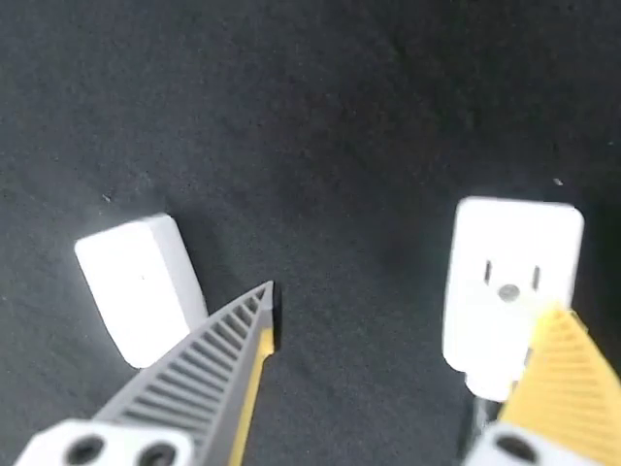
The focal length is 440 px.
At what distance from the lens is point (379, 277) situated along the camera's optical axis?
0.152 meters

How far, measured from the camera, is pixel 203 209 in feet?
0.539

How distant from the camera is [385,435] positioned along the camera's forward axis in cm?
15.8

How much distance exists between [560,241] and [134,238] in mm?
127

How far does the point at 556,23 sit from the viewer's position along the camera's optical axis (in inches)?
5.12

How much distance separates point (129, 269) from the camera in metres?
0.150

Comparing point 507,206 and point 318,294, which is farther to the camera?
point 318,294

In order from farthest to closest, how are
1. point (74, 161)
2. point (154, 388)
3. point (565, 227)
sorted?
point (74, 161)
point (565, 227)
point (154, 388)

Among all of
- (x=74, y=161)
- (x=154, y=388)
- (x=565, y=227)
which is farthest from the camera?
(x=74, y=161)

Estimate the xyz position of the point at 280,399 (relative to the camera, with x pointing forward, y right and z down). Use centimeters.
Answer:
(16.6, -0.7, 6.4)

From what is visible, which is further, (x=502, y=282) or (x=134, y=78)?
(x=134, y=78)

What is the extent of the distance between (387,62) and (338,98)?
0.063ft

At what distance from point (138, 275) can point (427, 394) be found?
0.351 ft

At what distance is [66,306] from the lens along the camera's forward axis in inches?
7.28

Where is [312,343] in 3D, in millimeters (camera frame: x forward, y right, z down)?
(160, 5, 42)

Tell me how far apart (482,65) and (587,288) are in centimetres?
7.6

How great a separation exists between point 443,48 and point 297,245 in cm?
8.0

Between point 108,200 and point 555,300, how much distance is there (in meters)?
0.157

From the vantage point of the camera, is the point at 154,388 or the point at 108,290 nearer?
the point at 154,388

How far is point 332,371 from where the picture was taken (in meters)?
0.160

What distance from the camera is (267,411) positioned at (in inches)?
6.63

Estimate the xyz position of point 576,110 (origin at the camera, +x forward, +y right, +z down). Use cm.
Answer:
(13.2, 8.2, -3.5)

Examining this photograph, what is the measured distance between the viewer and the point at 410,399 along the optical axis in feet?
0.506
